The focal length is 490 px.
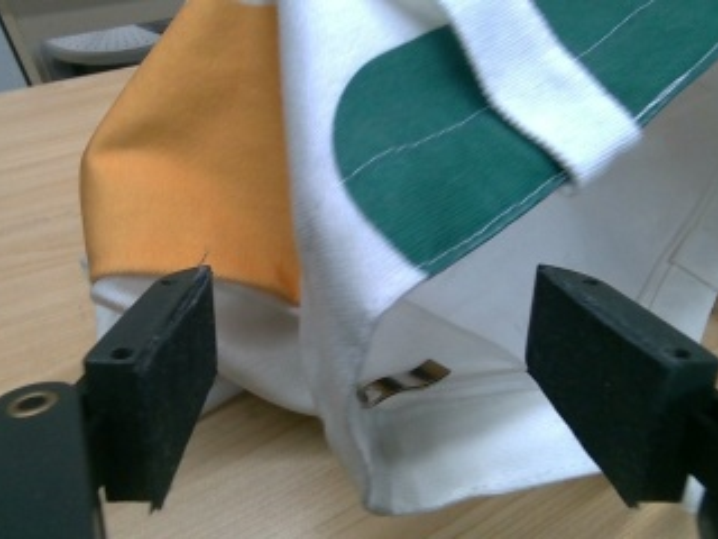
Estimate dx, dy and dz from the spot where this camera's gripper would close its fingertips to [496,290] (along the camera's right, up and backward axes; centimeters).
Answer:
(7.0, -0.3, -14.3)

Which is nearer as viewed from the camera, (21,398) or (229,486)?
(21,398)

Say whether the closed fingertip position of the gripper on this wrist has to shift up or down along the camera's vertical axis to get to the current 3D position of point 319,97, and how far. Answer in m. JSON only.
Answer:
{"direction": "up", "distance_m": 0.048}

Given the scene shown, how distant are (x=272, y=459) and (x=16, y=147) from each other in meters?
0.328

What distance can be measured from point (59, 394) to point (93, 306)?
221 mm

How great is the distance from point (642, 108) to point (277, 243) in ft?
0.360

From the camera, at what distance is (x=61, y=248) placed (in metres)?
0.286

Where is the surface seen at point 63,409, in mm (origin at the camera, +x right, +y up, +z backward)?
(-38, -18, -59)

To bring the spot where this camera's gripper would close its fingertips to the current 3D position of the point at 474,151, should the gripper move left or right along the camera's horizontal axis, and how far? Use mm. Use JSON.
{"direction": "right", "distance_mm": 24}

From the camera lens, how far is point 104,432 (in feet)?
0.211

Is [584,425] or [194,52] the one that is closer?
[584,425]

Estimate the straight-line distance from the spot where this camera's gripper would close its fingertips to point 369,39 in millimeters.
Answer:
63

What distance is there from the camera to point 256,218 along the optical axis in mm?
167

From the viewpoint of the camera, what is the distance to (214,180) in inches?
6.57

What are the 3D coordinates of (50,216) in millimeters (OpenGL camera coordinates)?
(-204, 35, -306)

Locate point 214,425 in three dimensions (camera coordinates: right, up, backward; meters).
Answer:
(-0.066, -0.071, -0.216)

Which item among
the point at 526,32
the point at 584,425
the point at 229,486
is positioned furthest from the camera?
the point at 229,486

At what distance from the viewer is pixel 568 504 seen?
0.674 feet

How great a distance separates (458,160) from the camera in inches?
4.20

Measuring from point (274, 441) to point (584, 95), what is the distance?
17.7 cm

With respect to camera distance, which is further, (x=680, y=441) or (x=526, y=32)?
(x=526, y=32)

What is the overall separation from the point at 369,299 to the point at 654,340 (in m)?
0.048

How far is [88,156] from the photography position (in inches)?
6.31

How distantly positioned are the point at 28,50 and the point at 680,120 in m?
1.443

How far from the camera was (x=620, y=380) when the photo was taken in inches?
3.12

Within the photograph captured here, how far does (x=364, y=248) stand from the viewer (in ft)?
0.328

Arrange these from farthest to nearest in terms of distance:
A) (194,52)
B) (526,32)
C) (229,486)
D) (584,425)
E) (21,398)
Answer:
1. (229,486)
2. (194,52)
3. (526,32)
4. (584,425)
5. (21,398)
